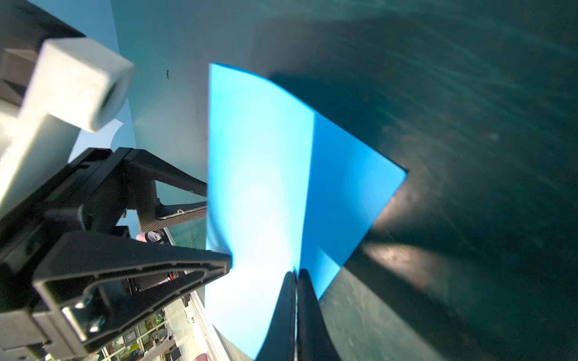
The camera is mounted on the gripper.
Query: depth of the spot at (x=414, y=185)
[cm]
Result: 6.9
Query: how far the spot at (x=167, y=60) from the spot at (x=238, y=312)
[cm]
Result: 24.3
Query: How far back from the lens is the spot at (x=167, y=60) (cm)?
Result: 22.2
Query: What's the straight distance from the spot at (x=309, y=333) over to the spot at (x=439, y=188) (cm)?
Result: 5.8
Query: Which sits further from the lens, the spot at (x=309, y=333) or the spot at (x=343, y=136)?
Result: spot at (x=343, y=136)
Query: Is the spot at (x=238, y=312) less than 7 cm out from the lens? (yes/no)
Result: No.
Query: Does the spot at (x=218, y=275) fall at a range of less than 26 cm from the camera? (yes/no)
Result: Yes.
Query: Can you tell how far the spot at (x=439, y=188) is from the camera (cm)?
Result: 6.4
